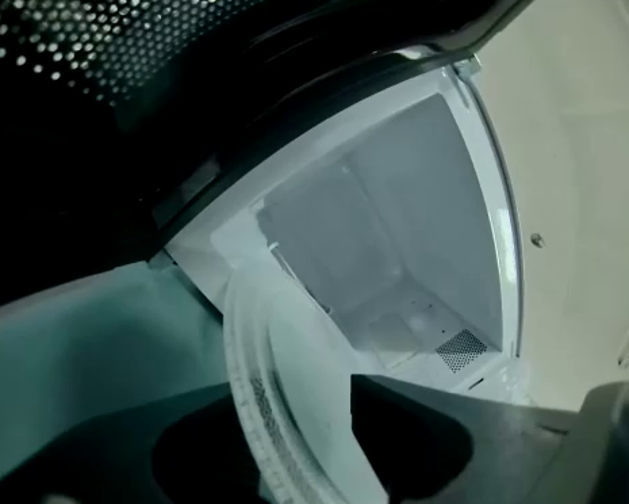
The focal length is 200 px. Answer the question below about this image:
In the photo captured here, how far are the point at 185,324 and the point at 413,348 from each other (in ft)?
0.951

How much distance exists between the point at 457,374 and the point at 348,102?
0.947 feet

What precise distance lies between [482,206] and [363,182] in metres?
0.248

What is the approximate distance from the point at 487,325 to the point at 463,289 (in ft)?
0.178

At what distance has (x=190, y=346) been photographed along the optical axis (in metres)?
0.110

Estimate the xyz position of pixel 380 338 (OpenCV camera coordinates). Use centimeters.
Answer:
(11.3, 14.3, 31.7)

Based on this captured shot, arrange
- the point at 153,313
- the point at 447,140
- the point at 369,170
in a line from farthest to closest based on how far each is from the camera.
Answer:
the point at 369,170
the point at 447,140
the point at 153,313

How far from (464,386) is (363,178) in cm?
34.9

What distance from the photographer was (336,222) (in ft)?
1.273

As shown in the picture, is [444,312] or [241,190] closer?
[241,190]

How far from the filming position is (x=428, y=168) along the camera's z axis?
0.572 feet

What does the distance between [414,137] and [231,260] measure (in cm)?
18.0

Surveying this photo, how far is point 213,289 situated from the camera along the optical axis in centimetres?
12.5

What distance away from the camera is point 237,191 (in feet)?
0.350

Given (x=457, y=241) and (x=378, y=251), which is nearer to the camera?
(x=457, y=241)

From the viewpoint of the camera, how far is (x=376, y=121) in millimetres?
111

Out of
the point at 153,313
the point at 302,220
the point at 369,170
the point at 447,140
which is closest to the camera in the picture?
the point at 153,313

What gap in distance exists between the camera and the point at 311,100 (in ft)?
0.242

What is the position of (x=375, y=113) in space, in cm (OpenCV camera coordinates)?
(3.5, -8.1, 10.6)

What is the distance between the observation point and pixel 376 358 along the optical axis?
0.286m

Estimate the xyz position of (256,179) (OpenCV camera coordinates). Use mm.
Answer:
(-31, -39, 106)

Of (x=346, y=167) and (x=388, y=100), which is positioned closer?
(x=388, y=100)

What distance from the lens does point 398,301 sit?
367 millimetres
